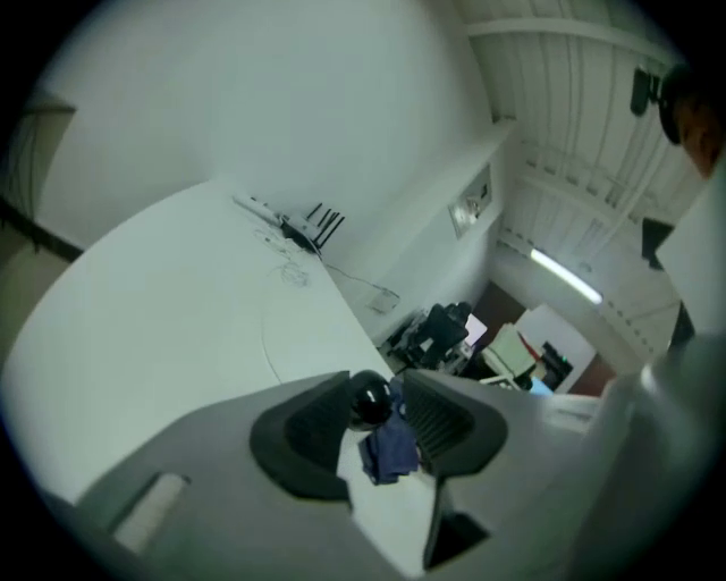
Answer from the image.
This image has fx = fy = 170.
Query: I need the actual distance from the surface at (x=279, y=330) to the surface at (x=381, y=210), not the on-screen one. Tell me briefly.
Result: Approximately 103.9 centimeters.
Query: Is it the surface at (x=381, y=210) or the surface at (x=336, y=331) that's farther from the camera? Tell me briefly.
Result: The surface at (x=381, y=210) sits farther back.
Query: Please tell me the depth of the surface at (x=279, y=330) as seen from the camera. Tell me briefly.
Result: Around 26.5 centimeters.
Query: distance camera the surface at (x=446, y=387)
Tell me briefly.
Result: Looks like 7.8 centimeters.
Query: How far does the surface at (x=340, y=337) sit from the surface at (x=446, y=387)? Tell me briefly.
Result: Best guess: 33.3 centimeters.
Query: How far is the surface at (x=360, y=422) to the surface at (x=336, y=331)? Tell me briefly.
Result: My estimate is 27.5 centimeters.
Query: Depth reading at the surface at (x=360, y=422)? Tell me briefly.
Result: It's about 12.8 centimeters away.
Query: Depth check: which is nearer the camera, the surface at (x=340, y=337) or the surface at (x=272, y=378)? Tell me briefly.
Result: The surface at (x=272, y=378) is in front.
